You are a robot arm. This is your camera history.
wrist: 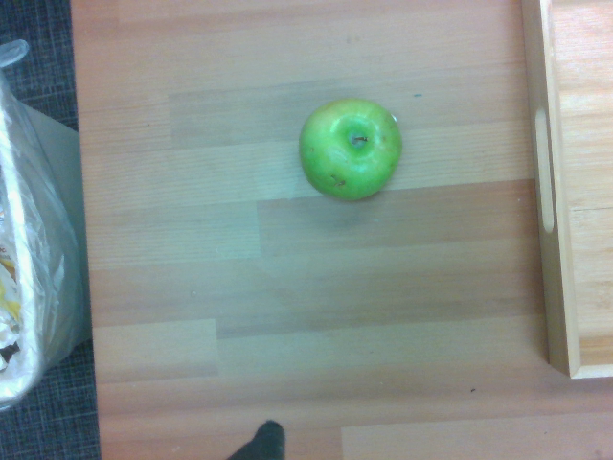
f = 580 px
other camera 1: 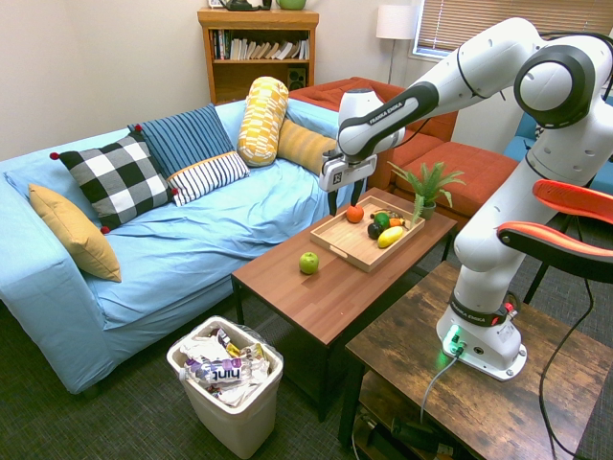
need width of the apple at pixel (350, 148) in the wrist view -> around 0.068 m
